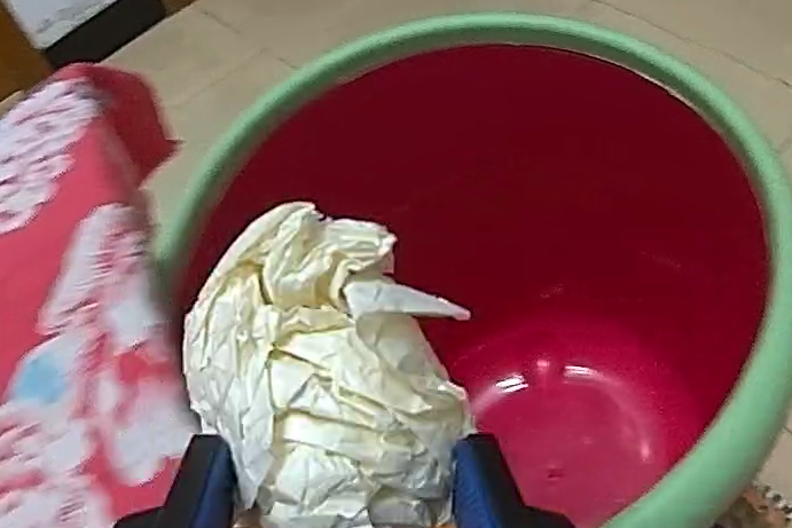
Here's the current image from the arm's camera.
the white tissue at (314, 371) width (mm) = 61
